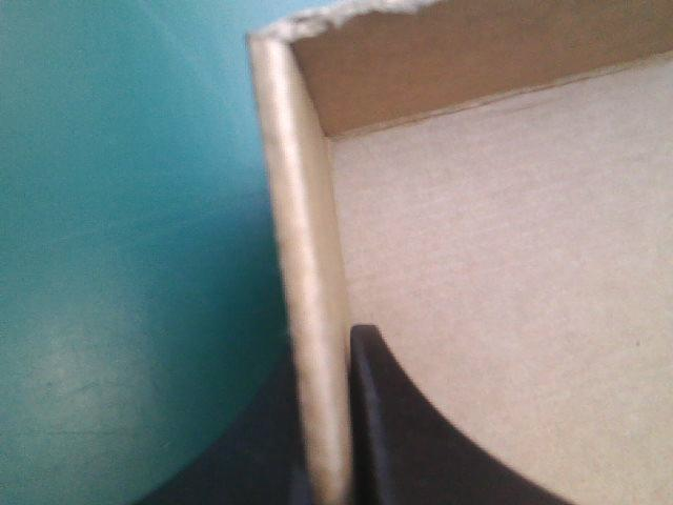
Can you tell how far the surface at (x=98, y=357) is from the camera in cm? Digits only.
16.2
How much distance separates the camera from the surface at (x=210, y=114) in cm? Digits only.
16.0
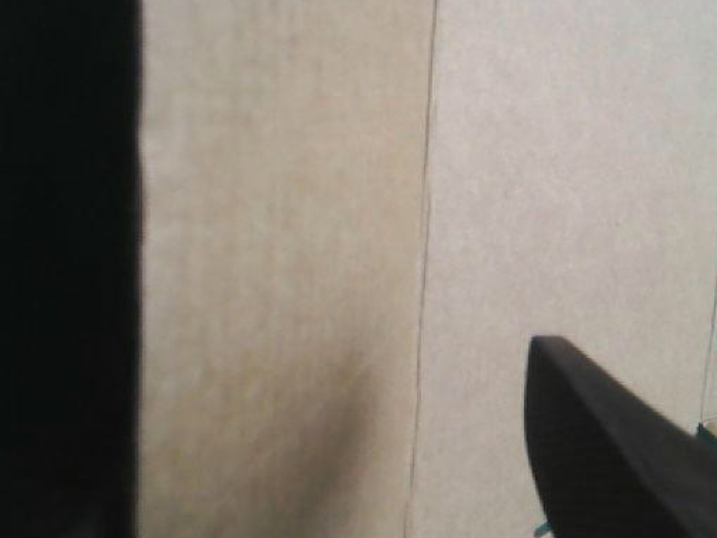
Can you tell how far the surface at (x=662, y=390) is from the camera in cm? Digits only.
26.8
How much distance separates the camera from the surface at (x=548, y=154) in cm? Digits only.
18.8
